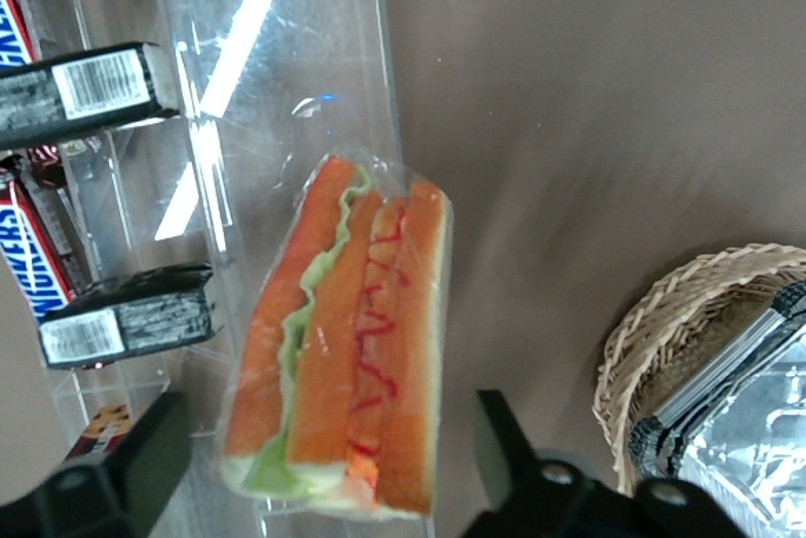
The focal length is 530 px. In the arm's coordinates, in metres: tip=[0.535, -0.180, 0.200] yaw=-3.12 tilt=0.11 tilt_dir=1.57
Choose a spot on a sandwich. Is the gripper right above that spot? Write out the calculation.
Sandwich: at (343, 342)
Spot straight below the gripper: (336, 399)
Gap right in the image ≈ 0.004 m
Gap up in the image ≈ 0.029 m
Image right, in the arm's axes = (cos(yaw), sin(yaw)) = (cos(-3.12), sin(-3.12)) = (-1.000, -0.022)
Image up, in the arm's axes = (-sin(yaw), cos(yaw)) = (0.022, -1.000)
Move = gap right × image right + gap up × image up = 0.004 × (-1.000, -0.022) + 0.029 × (0.022, -1.000) = (-0.003, -0.029) m
Goal = tip + move = (0.535, -0.180) + (-0.003, -0.029) = (0.532, -0.209) m
Distance to move = √((-0.003)² + (-0.029)²) = 0.029 m
Lined up (within 0.02 m)? 0.029 ≥ 0.02, so no
